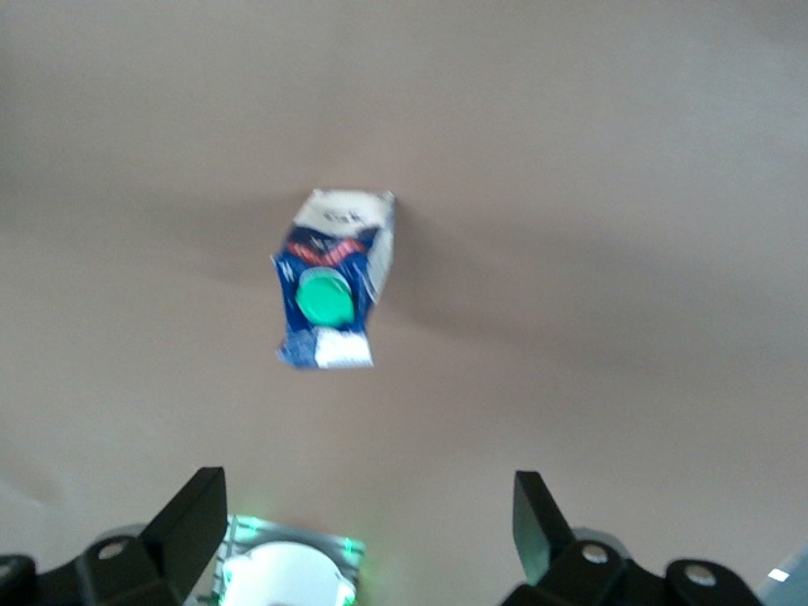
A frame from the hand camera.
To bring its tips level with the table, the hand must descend thirty-four centimetres.
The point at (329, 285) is nineteen centimetres above the table.
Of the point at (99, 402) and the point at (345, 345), the point at (99, 402) is lower.
